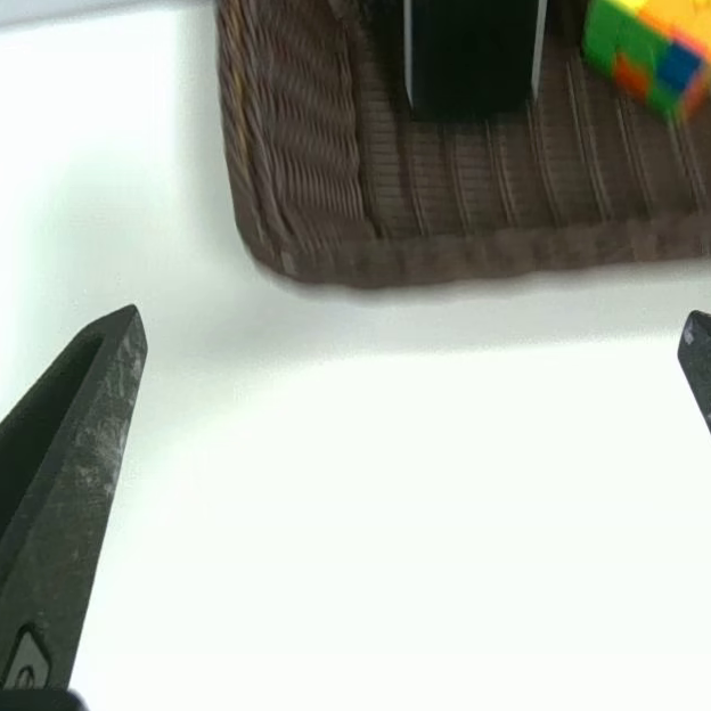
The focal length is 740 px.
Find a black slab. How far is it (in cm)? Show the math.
Pixel: (472, 23)
Opposite edges: (402, 32), (542, 32)
Apparent span = 542 - 402 = 140 px
Actual span: about 6.1 cm
Distance = focal length * actual span / apparent span = 740 * 6.1 / 140 = 32.2 cm
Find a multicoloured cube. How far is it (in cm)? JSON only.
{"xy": [686, 13], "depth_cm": 29.3}
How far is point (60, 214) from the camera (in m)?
0.410
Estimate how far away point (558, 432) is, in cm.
34.2
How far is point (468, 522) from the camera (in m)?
0.342
